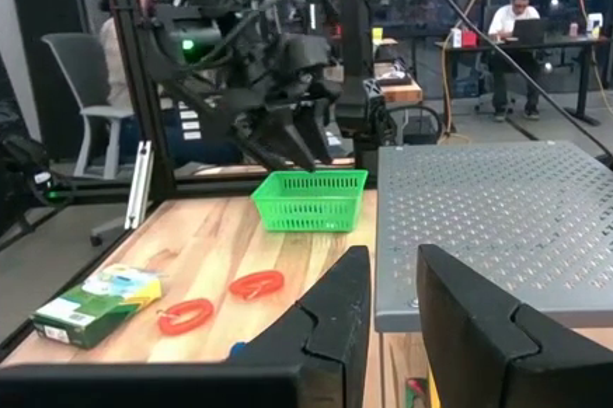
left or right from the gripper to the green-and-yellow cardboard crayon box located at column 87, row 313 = Left.
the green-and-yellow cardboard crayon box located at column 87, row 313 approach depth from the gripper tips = 271 millimeters.
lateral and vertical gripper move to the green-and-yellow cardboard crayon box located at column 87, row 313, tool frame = 273 millimeters to the left, 205 millimeters down.
